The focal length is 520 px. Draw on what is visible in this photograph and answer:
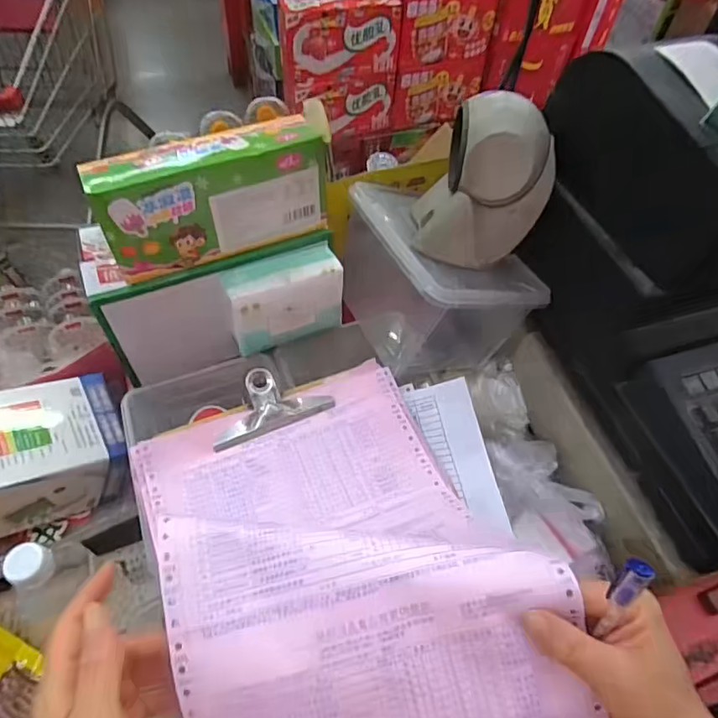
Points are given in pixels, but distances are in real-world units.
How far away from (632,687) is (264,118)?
0.54m

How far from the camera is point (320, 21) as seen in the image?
146.5cm

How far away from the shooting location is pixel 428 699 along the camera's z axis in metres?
0.30

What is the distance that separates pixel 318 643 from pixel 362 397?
251mm

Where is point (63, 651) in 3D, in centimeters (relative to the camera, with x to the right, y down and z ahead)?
(-16.0, 15.9, 28.2)

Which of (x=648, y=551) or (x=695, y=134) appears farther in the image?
(x=648, y=551)

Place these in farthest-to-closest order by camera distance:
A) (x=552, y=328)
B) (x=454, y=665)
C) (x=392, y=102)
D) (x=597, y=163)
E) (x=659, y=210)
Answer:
(x=392, y=102), (x=552, y=328), (x=597, y=163), (x=659, y=210), (x=454, y=665)

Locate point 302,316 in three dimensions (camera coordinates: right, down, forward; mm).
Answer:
(-60, -45, 547)

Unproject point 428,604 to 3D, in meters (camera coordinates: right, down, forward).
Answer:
(0.041, 0.144, 0.304)

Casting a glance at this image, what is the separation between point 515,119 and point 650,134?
104 mm

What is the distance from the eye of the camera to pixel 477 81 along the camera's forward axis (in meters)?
1.78

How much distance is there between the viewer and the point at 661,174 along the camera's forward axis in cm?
40.7

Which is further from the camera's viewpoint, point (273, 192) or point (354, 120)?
point (354, 120)

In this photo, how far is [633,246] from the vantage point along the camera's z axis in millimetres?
445

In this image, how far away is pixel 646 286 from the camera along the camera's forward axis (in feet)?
1.39

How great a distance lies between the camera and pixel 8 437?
478 millimetres

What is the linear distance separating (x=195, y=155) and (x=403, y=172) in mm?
244

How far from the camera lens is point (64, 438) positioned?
502mm

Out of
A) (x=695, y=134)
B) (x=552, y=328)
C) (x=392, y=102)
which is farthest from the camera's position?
(x=392, y=102)

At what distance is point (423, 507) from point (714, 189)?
1.046ft

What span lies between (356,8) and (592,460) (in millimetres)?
1469

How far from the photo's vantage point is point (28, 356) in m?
0.69

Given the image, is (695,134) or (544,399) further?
(544,399)
